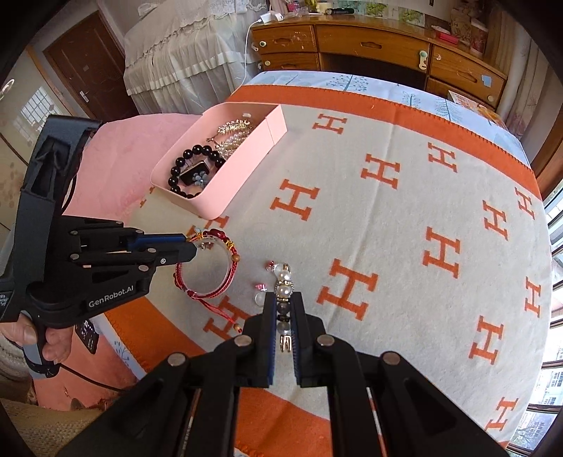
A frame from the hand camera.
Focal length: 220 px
Point <256, 119> or point <130, 210>, which one's closer? Point <256, 119>
If I'm looking through this camera, how far away is point <160, 204> in centimetres? 28.8 centimetres
Looking at this photo, what's the depth of point <158, 194> in centimetres? 29.8 centimetres
What's the z-distance of point <328, 358> from the camera in centimetres? 7.3 centimetres
How far away from the viewer does point <312, 171> sit in centimetres? 25.0 centimetres
how far point <158, 194> from point <160, 204>
(Unit: centimetres) 2.4 centimetres
depth from camera for point <409, 327>
(Unit: centimetres) 15.8 centimetres
